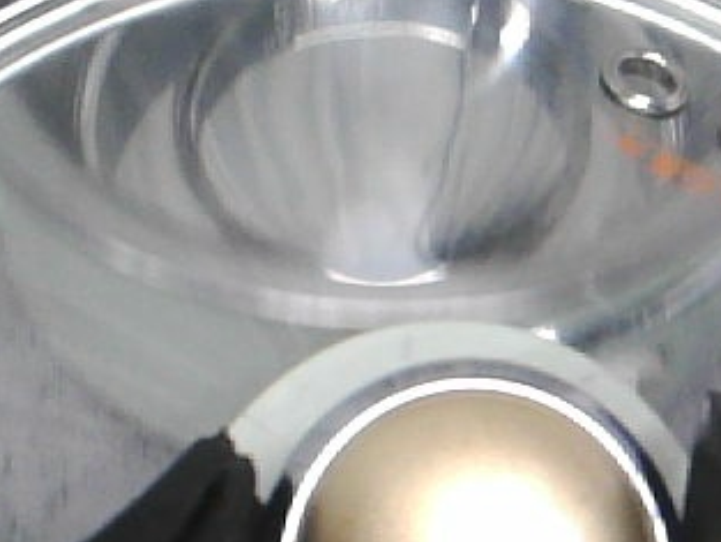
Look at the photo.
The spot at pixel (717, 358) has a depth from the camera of 0.377 m.
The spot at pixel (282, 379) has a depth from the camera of 0.133 m.
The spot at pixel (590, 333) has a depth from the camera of 0.264 m.
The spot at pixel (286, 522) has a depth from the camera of 0.111 m.
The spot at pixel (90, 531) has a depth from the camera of 0.353 m.
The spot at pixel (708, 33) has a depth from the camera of 0.194 m.
